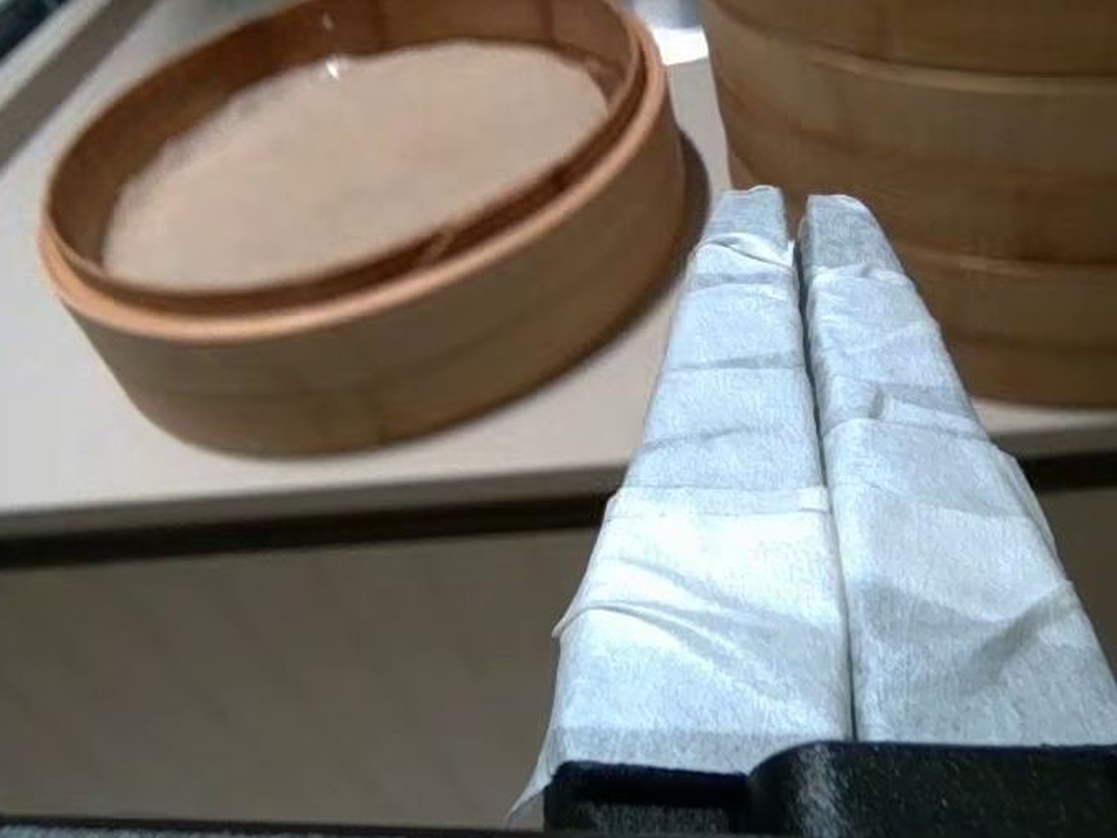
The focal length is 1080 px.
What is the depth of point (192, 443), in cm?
41.5
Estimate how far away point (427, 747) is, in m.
0.503
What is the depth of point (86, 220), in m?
0.459
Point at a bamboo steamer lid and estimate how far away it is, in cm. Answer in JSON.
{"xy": [346, 354], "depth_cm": 37.1}
